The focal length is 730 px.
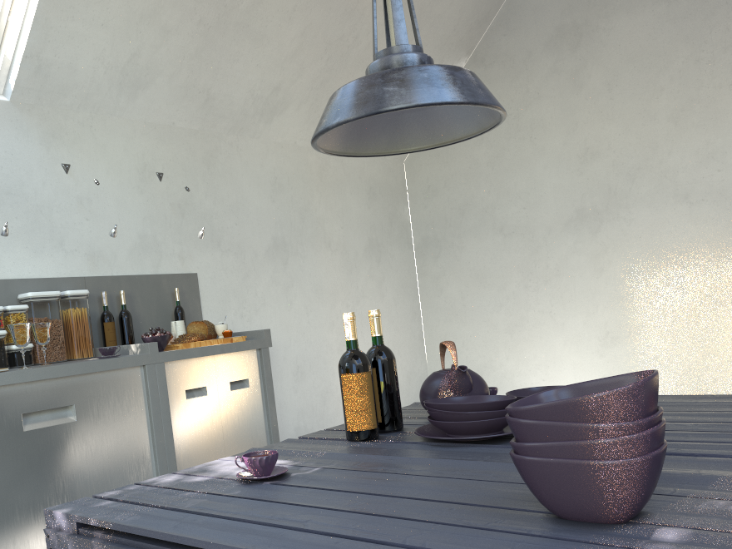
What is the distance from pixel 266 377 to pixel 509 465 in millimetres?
2555

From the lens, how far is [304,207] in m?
5.20

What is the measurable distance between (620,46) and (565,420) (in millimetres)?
4752

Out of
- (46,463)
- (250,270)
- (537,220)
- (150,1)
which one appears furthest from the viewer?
(537,220)

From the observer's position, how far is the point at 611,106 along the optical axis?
5276 millimetres

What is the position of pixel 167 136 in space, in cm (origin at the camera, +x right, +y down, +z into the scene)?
(-117, -82, 429)

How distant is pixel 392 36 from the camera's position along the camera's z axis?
1.67 m

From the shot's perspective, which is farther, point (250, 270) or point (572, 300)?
point (572, 300)

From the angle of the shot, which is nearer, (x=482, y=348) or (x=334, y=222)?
(x=334, y=222)

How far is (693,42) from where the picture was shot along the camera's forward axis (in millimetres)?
4972

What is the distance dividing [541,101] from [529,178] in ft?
1.82

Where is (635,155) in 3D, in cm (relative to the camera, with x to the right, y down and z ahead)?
(181, -79, 519)

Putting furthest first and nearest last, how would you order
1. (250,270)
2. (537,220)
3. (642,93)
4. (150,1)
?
1. (537,220)
2. (642,93)
3. (250,270)
4. (150,1)

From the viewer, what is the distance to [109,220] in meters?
3.89

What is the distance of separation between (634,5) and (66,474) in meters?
4.61

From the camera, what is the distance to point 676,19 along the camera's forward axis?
5.03 metres

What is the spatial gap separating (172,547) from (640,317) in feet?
14.9

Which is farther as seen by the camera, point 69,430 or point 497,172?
point 497,172

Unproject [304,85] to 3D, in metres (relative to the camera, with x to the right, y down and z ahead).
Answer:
(-0.40, -1.24, 4.87)

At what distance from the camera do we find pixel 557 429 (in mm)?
1051

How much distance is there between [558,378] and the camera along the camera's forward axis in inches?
218

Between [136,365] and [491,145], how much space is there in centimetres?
356

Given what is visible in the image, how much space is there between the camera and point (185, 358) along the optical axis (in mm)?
3471
